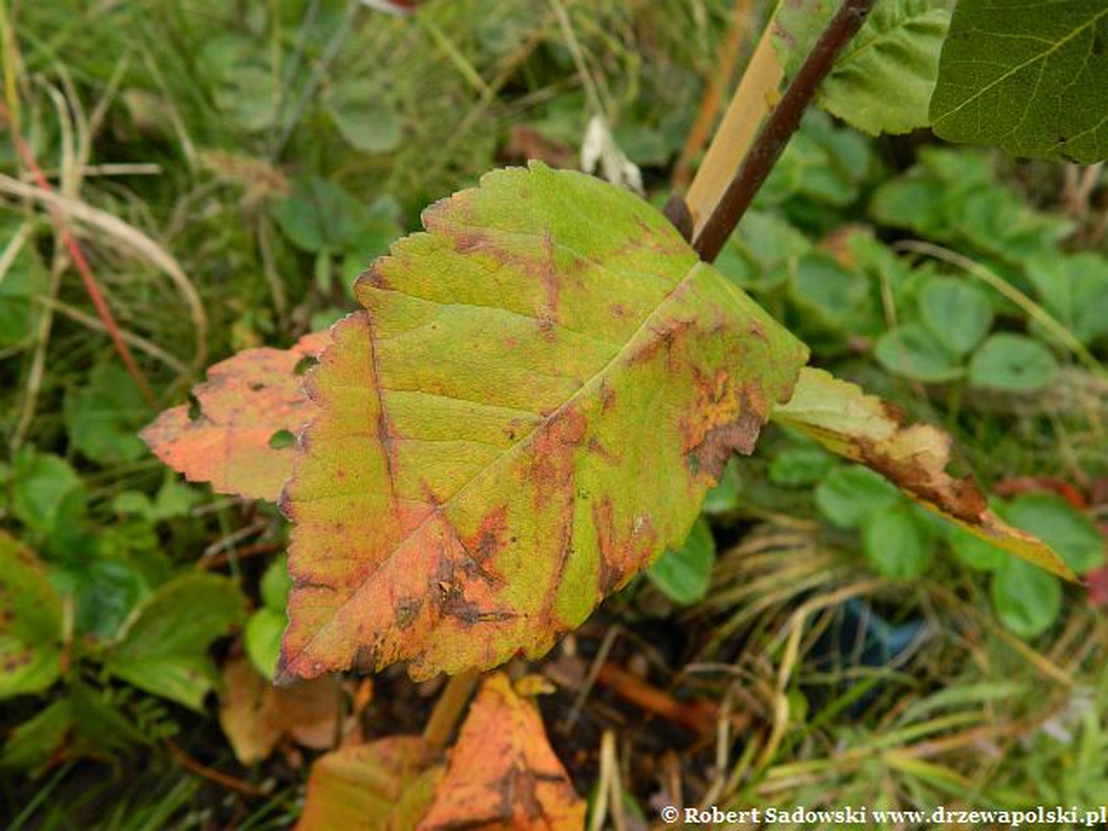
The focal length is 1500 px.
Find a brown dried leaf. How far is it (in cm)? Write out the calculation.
Location: (904, 457)
Edges: (797, 385), (1070, 575)
Size in pixels = √((1070 - 797)² + (575 - 385)²) = 333 px
Actual size ≈ 5.4 cm
Depth = focal length × actual size / size in pixels = 1500 × 5.4 / 333 = 24.3 cm
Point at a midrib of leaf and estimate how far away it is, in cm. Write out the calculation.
Location: (516, 445)
Edges: (291, 657), (710, 269)
Size in pixels = √((710 - 291)² + (657 - 269)²) = 571 px
Actual size ≈ 7.9 cm
Depth = focal length × actual size / size in pixels = 1500 × 7.9 / 571 = 20.8 cm
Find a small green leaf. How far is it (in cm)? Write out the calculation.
Location: (177, 637)
Edges: (137, 686), (225, 579)
Size in pixels = √((225 - 137)² + (686 - 579)²) = 139 px
Actual size ≈ 3.2 cm
Depth = focal length × actual size / size in pixels = 1500 × 3.2 / 139 = 34.5 cm
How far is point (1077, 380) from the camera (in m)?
0.479
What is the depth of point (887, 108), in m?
0.239
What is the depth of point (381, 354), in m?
0.206
